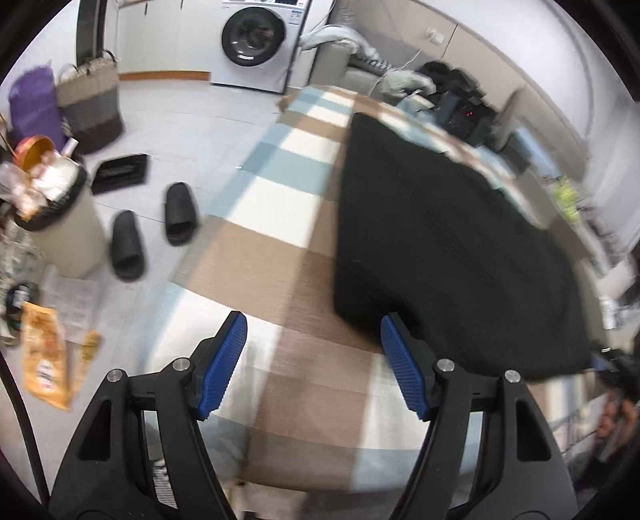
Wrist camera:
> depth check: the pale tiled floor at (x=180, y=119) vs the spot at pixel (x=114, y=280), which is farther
The pale tiled floor at (x=180, y=119).
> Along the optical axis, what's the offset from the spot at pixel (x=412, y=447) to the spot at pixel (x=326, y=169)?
~15.2 centimeters.
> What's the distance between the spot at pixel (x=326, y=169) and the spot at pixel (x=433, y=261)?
~15.5 centimeters.
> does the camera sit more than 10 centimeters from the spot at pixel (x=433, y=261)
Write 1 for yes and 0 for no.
1
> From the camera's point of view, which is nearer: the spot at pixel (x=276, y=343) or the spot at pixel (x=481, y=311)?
The spot at pixel (x=276, y=343).
